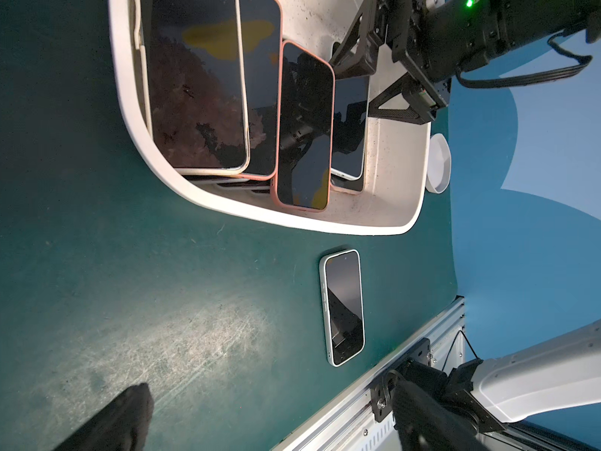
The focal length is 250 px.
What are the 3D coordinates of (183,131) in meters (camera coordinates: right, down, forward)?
(-0.088, -0.064, 0.184)

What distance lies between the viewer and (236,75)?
20.3 centimetres

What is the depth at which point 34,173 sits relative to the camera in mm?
156

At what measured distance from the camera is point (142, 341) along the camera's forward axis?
19.5cm

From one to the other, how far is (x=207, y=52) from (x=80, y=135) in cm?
11.0

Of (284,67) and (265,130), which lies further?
(284,67)

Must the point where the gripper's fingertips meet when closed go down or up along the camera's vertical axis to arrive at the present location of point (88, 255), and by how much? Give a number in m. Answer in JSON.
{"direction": "up", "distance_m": 0.036}

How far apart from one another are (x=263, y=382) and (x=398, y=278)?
0.982ft

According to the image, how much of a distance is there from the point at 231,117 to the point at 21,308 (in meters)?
0.195

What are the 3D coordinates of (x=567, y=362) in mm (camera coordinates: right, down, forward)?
(285, 138, 295)

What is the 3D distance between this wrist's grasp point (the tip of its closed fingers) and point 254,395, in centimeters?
21.7

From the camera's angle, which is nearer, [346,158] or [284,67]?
[284,67]

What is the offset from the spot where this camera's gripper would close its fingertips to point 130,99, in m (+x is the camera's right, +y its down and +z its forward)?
(-0.080, -0.119, 0.038)

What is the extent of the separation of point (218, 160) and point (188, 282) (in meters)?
0.108

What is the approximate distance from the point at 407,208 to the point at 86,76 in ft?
1.177

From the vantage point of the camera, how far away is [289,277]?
0.302 meters

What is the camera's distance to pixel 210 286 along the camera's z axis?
0.236m

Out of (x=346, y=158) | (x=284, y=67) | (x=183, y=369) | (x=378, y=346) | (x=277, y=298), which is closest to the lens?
(x=183, y=369)

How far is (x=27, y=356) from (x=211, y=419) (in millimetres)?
164

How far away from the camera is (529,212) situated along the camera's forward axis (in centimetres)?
57.2

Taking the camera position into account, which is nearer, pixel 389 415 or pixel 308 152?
pixel 308 152

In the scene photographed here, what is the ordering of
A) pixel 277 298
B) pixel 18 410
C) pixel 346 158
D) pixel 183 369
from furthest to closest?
pixel 346 158, pixel 277 298, pixel 183 369, pixel 18 410

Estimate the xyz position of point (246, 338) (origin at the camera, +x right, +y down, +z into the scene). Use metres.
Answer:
(-0.059, 0.115, 0.261)

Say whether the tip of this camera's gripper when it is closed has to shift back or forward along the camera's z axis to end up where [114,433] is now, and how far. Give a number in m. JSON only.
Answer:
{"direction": "back", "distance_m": 0.030}

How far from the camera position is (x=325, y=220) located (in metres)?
0.231

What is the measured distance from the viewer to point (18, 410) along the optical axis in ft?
0.472

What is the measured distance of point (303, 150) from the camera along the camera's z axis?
0.264 meters
